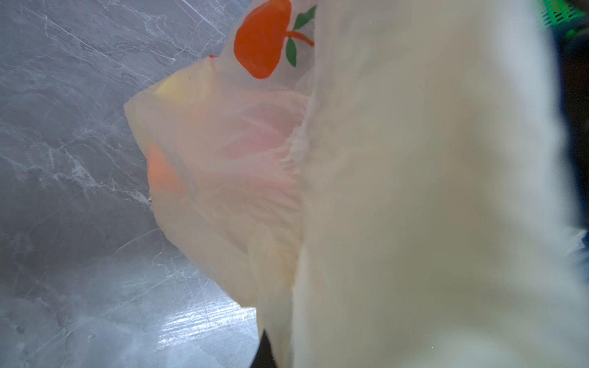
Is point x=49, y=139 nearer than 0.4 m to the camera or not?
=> yes
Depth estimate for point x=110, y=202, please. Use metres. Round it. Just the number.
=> 0.21
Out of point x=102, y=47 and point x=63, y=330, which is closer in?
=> point x=63, y=330
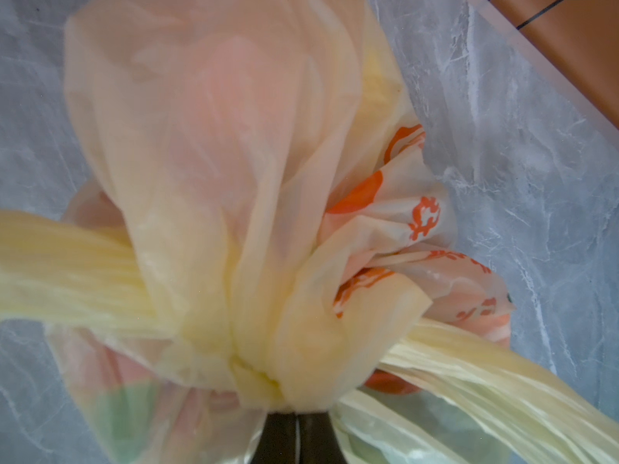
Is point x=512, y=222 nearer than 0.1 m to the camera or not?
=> no
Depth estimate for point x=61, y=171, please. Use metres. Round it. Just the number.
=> 0.15
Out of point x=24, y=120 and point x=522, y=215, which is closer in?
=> point x=24, y=120
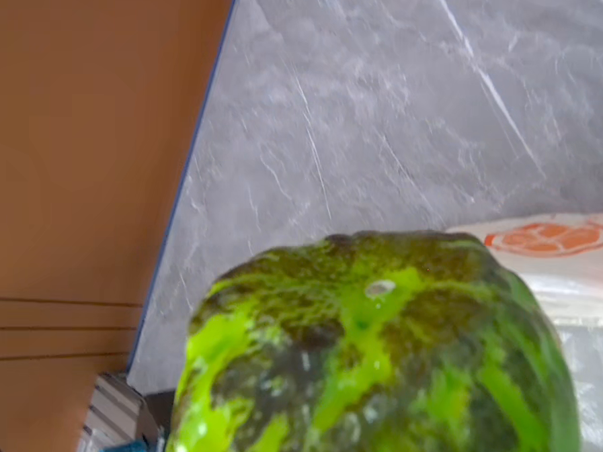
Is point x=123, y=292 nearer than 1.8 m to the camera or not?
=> yes
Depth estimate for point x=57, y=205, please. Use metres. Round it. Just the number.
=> 0.65
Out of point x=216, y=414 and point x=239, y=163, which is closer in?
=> point x=216, y=414
